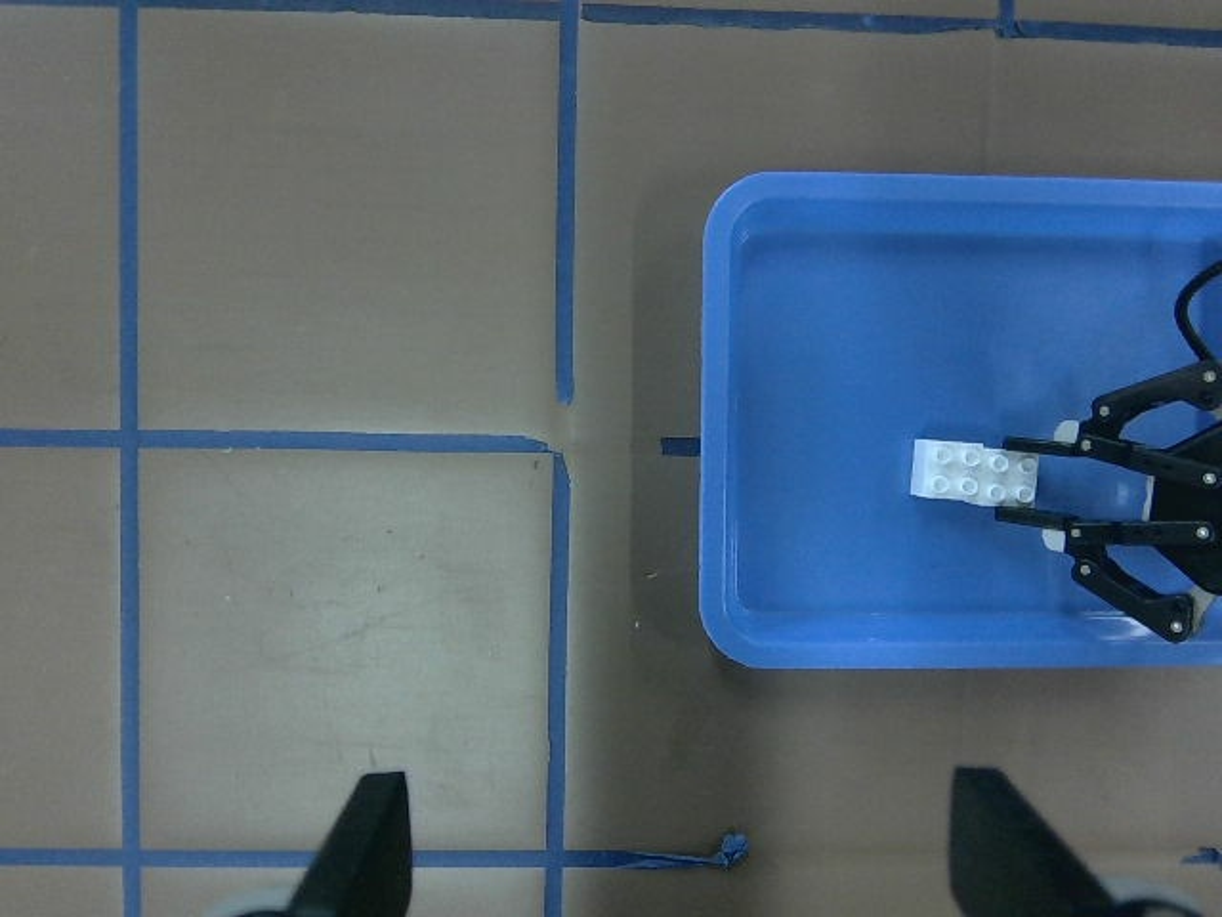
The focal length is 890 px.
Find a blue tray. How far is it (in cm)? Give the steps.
Pixel: (888, 310)
Edges: (961, 178), (961, 665)
Size in pixels = 665 - 178 = 487 px
Actual size ≈ 25.6 cm
Depth = focal length · actual size / size in pixels = 890 · 25.6 / 487 = 46.8 cm
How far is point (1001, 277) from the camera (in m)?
0.493
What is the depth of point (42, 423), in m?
0.484
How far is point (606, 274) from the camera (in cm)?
48.6
